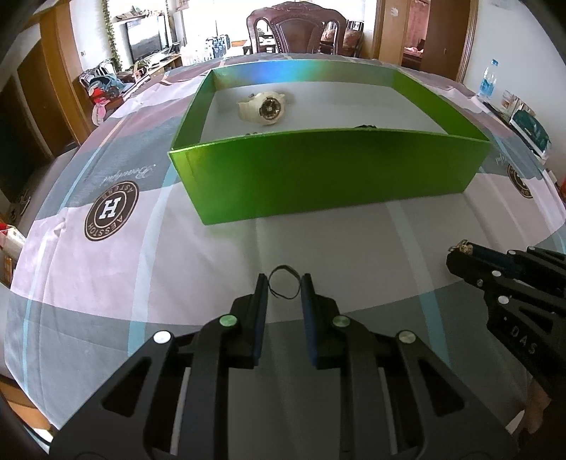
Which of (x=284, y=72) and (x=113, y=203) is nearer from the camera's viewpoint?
(x=113, y=203)

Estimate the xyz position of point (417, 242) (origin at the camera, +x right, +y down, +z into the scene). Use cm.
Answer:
(10.9, 1.4, 15.3)

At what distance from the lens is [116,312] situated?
121 mm

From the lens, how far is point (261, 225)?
16.5 centimetres

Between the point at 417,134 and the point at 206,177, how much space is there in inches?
5.55

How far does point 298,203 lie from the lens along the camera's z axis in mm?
161

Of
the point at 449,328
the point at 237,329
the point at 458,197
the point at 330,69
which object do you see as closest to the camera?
the point at 237,329

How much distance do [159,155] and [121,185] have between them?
2.42 inches

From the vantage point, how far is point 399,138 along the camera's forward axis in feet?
0.39

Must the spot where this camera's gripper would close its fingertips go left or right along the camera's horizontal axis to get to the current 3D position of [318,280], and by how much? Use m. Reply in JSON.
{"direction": "right", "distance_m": 0.024}

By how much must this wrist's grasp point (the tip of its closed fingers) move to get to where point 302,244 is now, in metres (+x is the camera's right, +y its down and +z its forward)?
(0.014, -0.021, 0.025)

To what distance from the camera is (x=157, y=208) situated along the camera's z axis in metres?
0.18

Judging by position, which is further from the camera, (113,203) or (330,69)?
(330,69)

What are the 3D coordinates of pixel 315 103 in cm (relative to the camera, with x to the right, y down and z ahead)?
(4.7, -17.8, 28.4)

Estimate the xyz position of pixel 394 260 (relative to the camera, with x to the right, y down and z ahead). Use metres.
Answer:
(0.082, 0.027, 0.145)

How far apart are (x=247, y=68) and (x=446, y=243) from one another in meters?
0.30

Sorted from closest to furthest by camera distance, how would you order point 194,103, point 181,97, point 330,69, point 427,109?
point 194,103
point 427,109
point 330,69
point 181,97

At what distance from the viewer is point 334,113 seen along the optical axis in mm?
269

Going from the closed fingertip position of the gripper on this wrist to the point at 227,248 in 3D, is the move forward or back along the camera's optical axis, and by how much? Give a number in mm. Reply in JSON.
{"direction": "forward", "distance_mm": 23}

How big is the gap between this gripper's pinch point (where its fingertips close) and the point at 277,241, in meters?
0.04

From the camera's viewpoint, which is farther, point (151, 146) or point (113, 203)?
point (151, 146)

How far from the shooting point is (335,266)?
0.14m

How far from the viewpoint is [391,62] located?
155.5 cm

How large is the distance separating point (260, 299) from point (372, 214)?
0.12 meters

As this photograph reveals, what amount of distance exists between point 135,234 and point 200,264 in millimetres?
78

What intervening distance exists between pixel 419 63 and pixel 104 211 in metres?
4.19

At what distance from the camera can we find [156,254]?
5.94 inches
